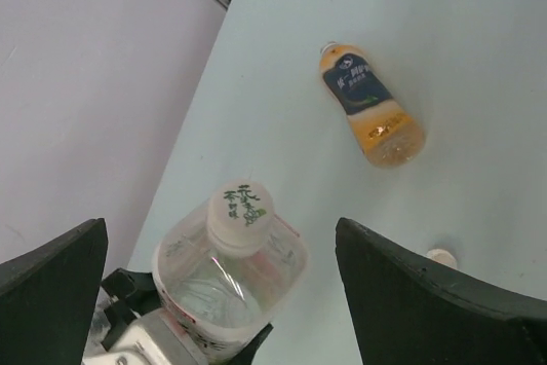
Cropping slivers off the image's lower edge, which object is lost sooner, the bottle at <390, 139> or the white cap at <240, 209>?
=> the white cap
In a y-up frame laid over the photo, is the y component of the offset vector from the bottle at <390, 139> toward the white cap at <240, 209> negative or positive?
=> negative
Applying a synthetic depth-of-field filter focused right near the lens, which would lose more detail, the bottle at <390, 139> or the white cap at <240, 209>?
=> the bottle
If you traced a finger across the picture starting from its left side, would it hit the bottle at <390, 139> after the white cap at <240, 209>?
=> yes
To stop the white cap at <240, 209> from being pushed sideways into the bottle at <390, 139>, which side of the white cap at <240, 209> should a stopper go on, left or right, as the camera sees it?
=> right
